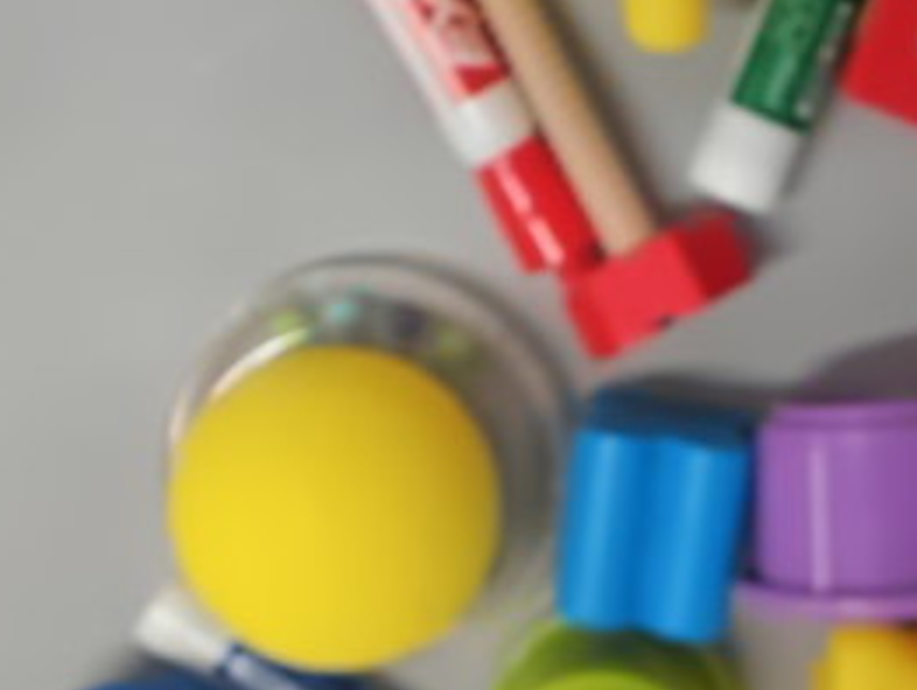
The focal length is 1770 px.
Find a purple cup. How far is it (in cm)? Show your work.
Location: (883, 495)
Opposite edges: (882, 401), (882, 618)
Size in pixels = 618 - 401 = 217 px
Real size ~ 4.0 cm
Depth = focal length * real size / size in pixels = 1770 * 4.0 / 217 = 32.6 cm
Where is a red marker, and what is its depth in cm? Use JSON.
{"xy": [481, 92], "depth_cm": 33.9}
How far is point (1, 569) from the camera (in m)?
0.39
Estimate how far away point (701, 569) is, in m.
0.35
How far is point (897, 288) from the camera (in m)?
0.36
